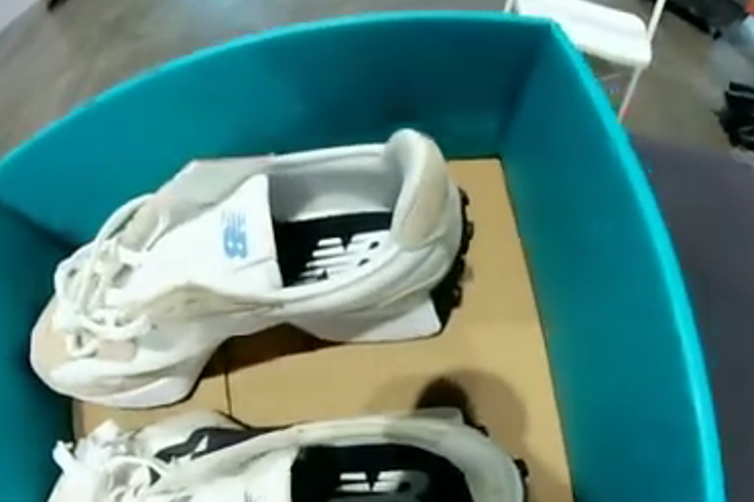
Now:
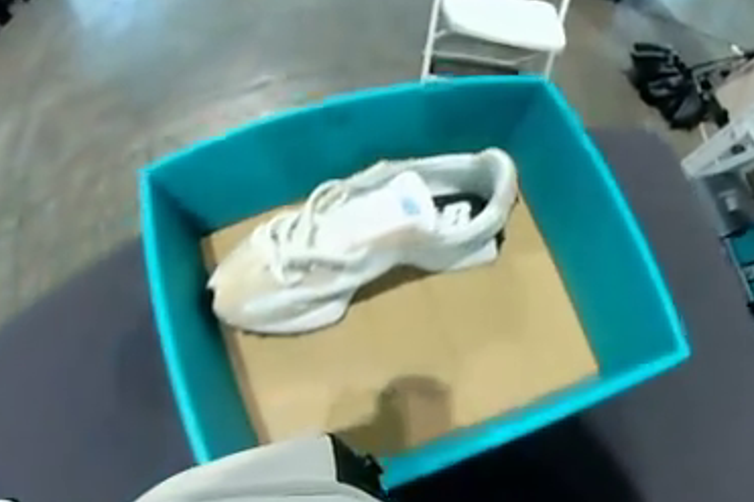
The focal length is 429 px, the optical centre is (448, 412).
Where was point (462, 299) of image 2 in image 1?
[370, 393]
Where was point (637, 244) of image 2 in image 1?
[688, 364]
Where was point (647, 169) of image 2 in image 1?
[731, 214]
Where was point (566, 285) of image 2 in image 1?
[559, 390]
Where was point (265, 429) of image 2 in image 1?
out of view
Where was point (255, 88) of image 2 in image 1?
hidden
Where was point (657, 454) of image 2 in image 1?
out of view
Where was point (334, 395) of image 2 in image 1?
out of view
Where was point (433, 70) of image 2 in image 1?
hidden
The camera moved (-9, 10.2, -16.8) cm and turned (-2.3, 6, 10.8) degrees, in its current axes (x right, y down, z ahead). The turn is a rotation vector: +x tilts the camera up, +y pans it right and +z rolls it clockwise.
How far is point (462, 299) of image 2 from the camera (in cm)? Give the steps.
Match in image 1: (370, 393)
Lens distortion: small
Without the rotation = (370, 393) rotated by (2.3, -6, -10.8) degrees = (319, 395)
Disparity in x = 319 - 462 = -143 px
Pixels from centre = 319 - 448 = -129 px
Depth = (focal length * move right - pixels from centre * move ahead) / disparity = (429 * (-9) - (-129) * (-16.8)) / (-143) = (-3861 - 2167.2) / (-143) = -6028.2 / (-143) = 42.2 cm
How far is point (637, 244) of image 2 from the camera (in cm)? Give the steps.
Match in image 1: (688, 364)
Lens distortion: too large to triangulate
Estimated depth ~ 31.6 cm
